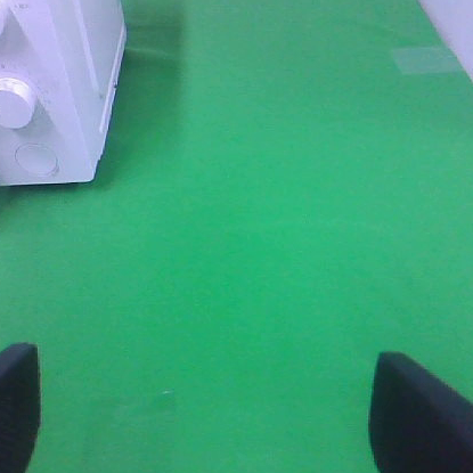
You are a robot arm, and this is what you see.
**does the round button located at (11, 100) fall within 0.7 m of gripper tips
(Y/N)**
Y.

